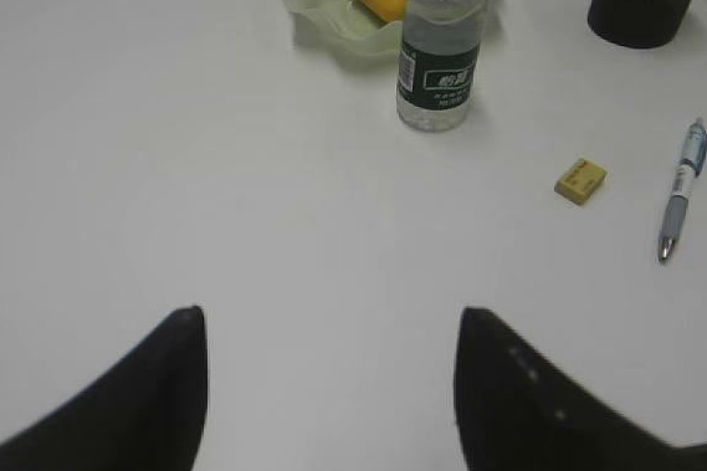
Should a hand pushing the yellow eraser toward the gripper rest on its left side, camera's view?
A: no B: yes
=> A
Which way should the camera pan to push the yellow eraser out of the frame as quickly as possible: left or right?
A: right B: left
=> B
